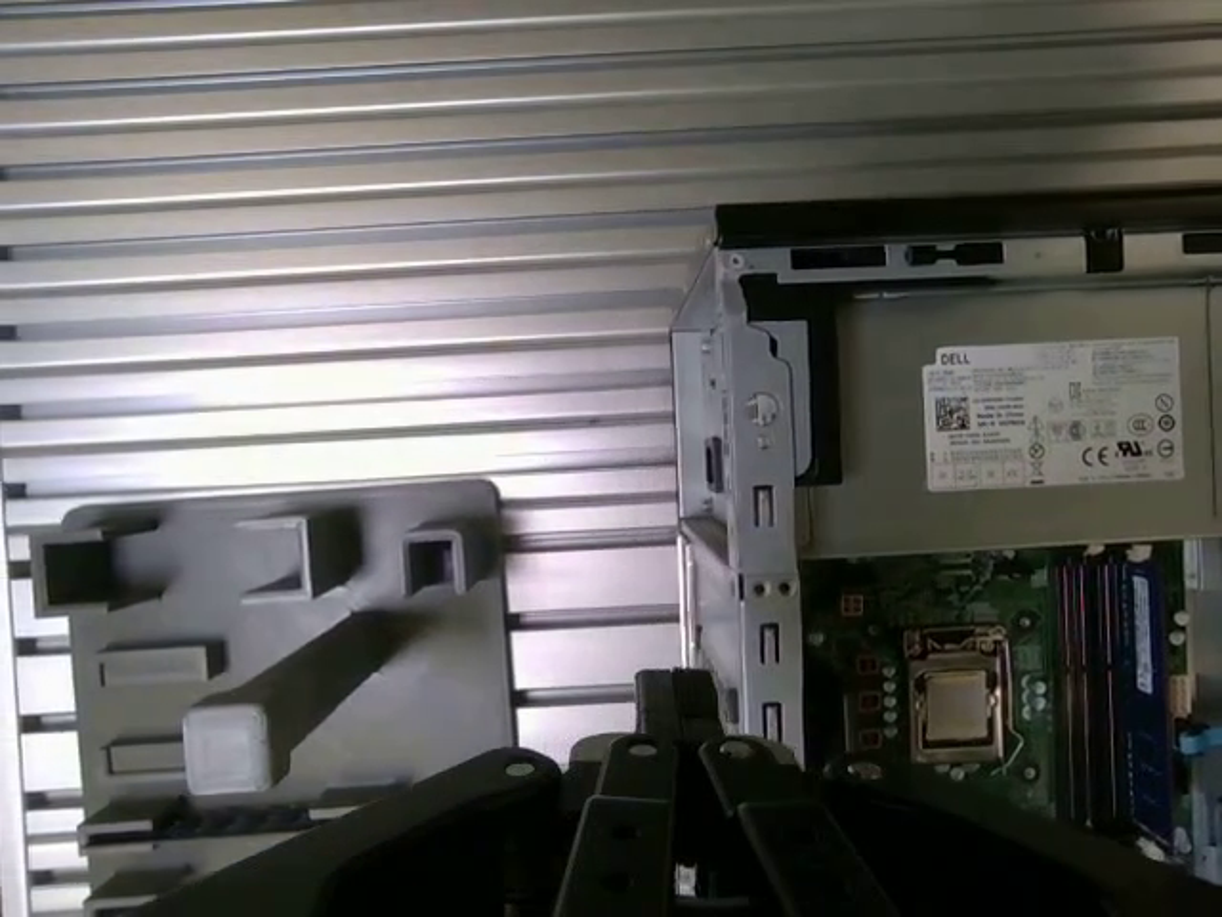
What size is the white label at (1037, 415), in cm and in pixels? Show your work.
Real span ≈ 7.8 cm
Edge pixels: (924, 420), (1180, 409)
Apparent span = √((1180 - 924)² + (420 - 409)²) = 256 px
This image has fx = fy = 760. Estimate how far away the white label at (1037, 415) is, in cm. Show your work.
Depth = focal length × real span / apparent span = 760 × 7.8 / 256 = 23.2 cm
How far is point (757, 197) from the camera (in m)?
0.373
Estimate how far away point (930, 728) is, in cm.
36.5
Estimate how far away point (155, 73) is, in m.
0.373
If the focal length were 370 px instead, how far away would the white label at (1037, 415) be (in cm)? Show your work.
Depth = focal length × real span / apparent span = 370 × 7.8 / 256 = 11.3 cm
